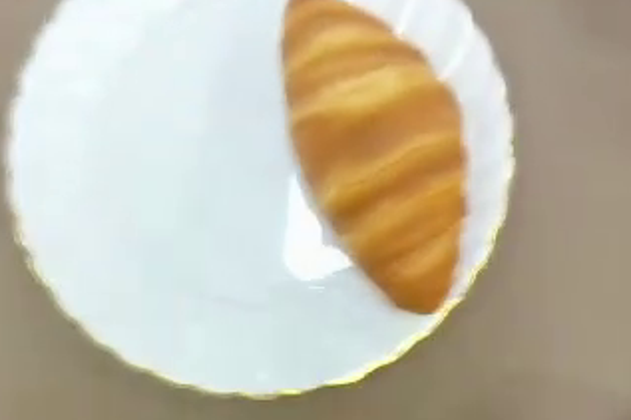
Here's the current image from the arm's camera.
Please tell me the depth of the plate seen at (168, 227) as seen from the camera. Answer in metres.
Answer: Roughly 0.314 m.
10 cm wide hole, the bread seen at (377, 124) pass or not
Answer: Yes.
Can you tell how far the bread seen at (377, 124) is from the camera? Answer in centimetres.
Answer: Roughly 26.2 cm.
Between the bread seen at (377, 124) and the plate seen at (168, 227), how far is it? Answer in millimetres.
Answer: Roughly 104 mm.
